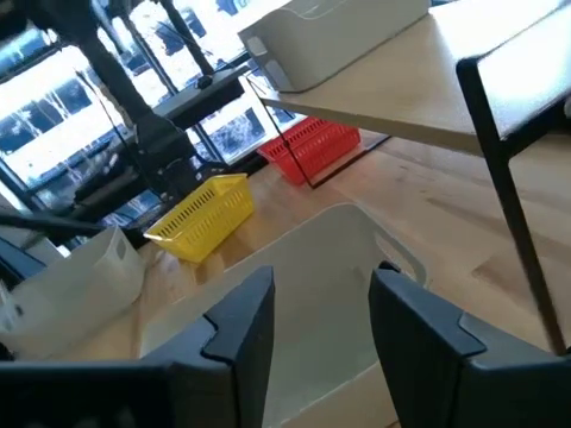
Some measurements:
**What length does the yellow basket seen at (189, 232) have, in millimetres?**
Roughly 151 millimetres

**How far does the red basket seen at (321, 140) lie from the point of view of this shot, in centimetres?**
Roughly 58.0 centimetres

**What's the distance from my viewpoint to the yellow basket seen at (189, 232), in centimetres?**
Roughly 53.5 centimetres

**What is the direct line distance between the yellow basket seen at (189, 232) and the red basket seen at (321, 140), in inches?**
Roughly 9.3 inches

